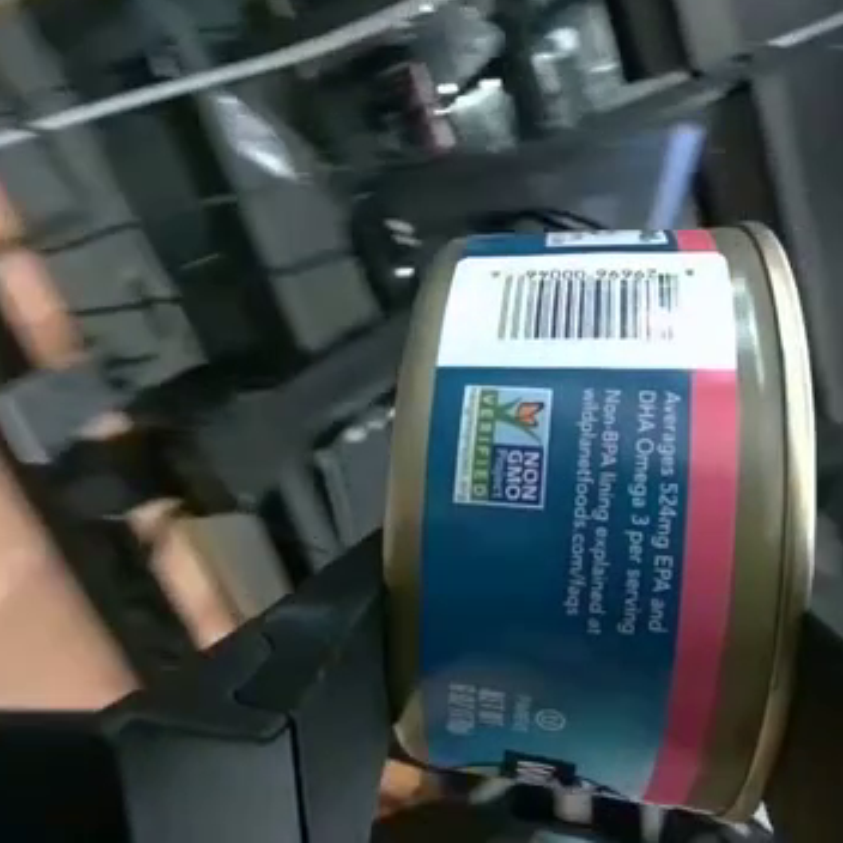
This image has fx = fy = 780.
Q: How wide should I open the fingers to get around the gold-lidded tin at 549,628?
A: 46 mm
Q: From this vantage point, how far off is the gold-lidded tin at 549,628?
A: 83 mm
Q: Longest visible extent of the gold-lidded tin at 549,628?
A: 68 mm
